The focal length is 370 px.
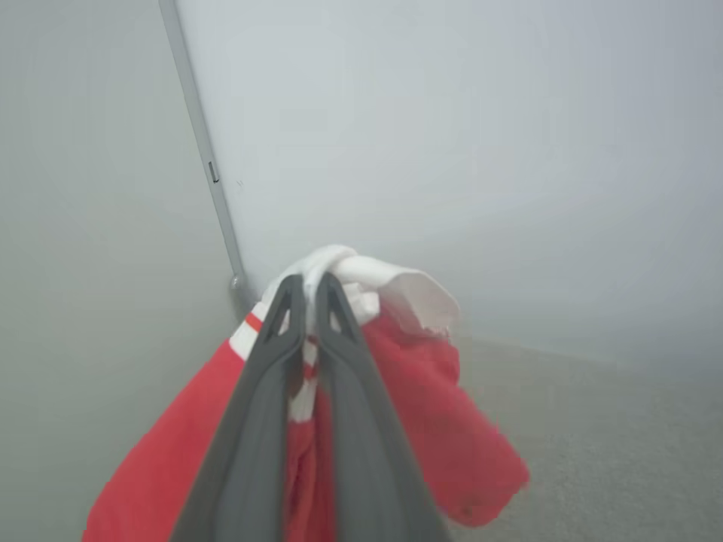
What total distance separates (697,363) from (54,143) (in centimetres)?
84.4

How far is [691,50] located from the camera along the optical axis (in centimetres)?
35.8

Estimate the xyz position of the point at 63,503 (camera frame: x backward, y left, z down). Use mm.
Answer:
(-416, 367, 290)

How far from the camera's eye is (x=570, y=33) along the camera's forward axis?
38.3cm

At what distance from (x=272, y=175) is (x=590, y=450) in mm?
538

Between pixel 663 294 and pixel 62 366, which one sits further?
pixel 663 294

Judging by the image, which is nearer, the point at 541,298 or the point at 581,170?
the point at 581,170

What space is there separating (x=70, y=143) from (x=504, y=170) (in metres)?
0.516

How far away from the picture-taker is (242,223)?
2.186ft

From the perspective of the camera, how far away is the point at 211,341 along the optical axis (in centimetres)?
63.6

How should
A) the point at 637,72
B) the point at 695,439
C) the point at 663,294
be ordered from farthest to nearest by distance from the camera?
the point at 663,294 → the point at 637,72 → the point at 695,439

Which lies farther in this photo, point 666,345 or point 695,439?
point 666,345

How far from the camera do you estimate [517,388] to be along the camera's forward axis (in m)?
0.361

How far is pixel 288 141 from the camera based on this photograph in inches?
21.98

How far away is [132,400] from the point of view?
1.628 ft

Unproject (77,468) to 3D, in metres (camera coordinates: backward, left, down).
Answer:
(-0.430, 0.357, 0.252)

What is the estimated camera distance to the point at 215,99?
1.849 feet

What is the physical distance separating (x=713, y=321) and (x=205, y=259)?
71.4 cm

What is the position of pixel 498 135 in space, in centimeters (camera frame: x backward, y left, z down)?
(-45.8, -16.6, -16.6)

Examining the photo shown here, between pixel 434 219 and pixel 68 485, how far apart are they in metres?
0.594

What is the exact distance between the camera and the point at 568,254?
0.506 meters

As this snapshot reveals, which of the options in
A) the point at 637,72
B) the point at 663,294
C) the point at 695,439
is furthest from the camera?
the point at 663,294

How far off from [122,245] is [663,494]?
58.6 centimetres
